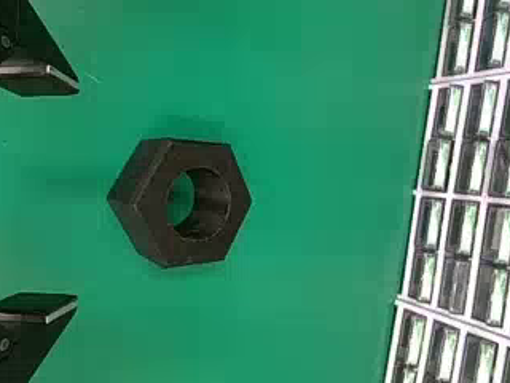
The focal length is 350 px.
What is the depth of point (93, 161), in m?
0.243
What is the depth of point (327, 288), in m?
0.415
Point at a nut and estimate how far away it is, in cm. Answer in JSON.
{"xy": [160, 205], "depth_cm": 22.0}
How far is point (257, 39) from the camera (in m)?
0.317
